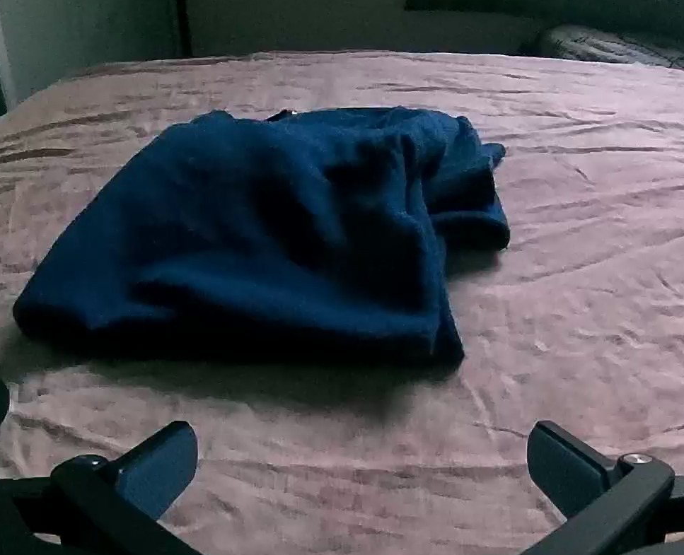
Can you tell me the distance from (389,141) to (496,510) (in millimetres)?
188

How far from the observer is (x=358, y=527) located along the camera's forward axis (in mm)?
148

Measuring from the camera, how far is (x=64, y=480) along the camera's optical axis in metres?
0.081

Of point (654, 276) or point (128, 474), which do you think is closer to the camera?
point (128, 474)

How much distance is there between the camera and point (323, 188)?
0.856ft

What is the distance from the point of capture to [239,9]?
4.990ft

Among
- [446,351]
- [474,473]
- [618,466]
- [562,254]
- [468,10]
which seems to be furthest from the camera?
[468,10]

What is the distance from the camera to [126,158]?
43.8cm

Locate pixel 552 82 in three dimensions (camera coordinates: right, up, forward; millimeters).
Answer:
(250, 242, 582)

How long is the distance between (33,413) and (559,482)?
198mm

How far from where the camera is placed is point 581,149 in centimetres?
39.7

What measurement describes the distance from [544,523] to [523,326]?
0.095 m

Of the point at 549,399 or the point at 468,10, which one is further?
the point at 468,10

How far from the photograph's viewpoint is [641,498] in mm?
72

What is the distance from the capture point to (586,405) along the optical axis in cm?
17.9

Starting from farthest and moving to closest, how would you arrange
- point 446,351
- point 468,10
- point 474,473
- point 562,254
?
1. point 468,10
2. point 562,254
3. point 446,351
4. point 474,473

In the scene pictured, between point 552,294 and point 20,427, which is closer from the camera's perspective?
point 20,427

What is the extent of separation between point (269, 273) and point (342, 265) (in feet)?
0.105

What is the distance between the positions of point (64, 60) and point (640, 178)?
1397mm

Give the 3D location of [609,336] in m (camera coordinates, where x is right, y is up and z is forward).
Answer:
(0.115, -0.024, 0.209)

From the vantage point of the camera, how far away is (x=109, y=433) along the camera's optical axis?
183 millimetres

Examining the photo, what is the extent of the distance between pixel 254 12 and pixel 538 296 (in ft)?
5.189

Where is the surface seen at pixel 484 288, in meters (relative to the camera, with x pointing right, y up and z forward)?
(0.067, -0.005, 0.244)
